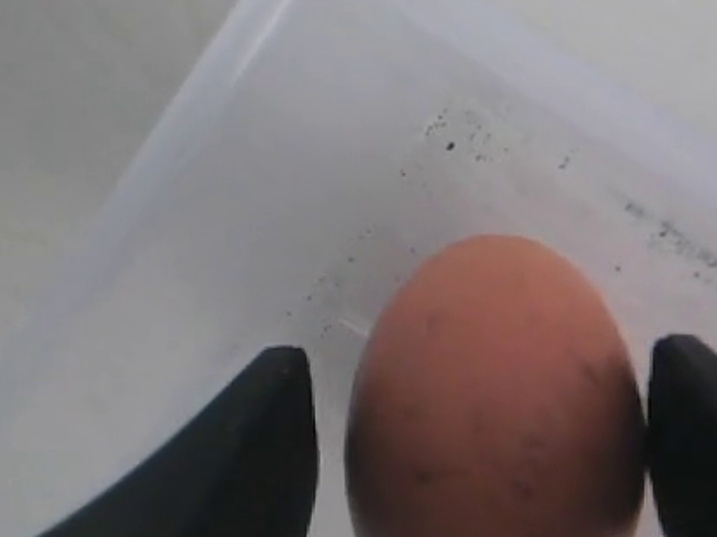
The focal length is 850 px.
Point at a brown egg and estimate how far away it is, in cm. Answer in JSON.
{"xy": [496, 459], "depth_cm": 10.4}
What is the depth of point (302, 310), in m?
0.167
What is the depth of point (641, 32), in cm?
16.1
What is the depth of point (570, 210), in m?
0.158
